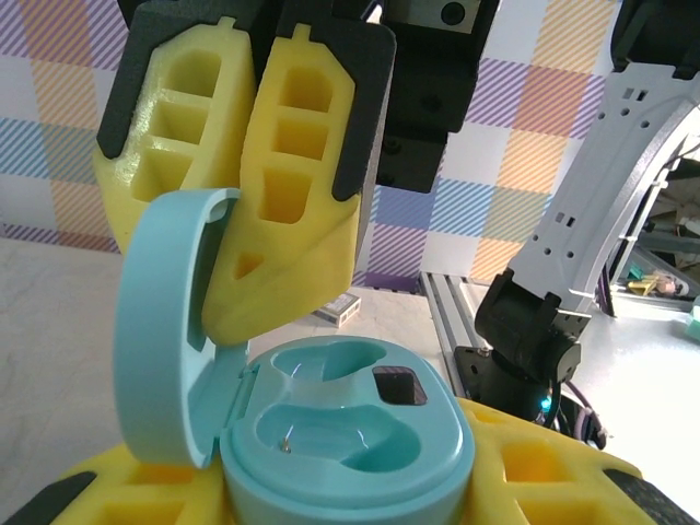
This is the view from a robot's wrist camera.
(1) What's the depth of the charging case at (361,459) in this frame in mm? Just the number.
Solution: 71
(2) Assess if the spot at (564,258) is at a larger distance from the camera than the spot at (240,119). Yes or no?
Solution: yes
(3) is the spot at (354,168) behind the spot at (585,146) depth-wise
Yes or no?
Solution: no
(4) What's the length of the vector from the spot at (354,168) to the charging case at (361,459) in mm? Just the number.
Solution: 52
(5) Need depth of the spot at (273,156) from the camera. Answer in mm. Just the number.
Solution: 83
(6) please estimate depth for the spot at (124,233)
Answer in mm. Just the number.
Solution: 82
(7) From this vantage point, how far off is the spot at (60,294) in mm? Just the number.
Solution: 530
